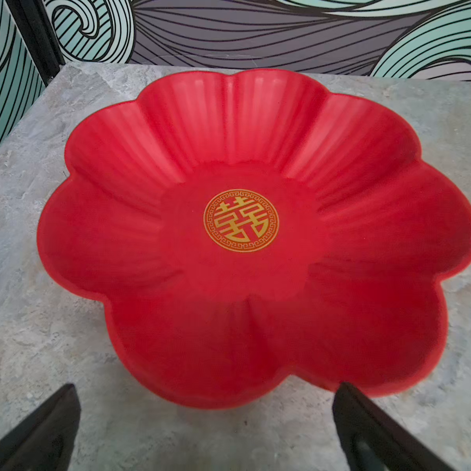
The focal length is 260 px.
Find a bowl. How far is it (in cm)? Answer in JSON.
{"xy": [262, 231], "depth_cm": 20.7}
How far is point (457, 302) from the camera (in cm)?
17.8
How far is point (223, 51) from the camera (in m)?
0.360
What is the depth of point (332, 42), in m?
0.339
